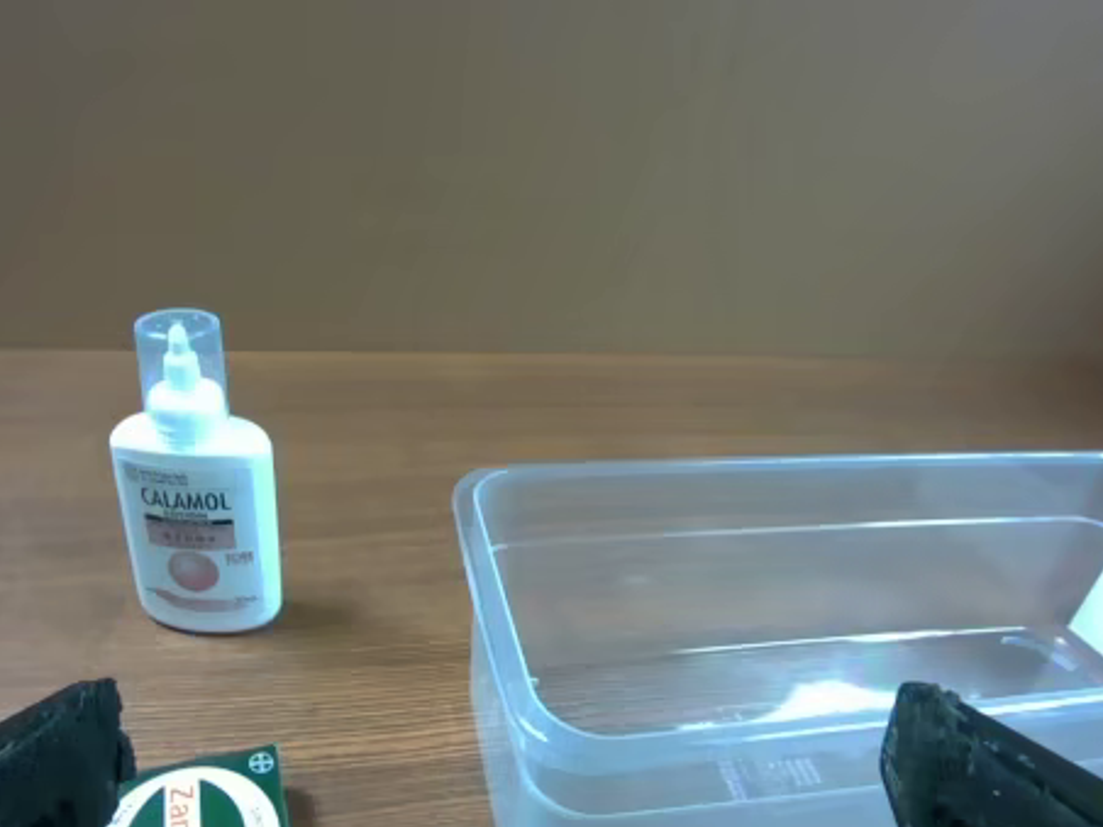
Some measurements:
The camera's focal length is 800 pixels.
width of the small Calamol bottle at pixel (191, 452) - 60 mm.
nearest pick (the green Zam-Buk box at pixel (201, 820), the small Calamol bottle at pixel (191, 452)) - The green Zam-Buk box.
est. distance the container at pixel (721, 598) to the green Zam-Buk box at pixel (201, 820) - 221 mm.
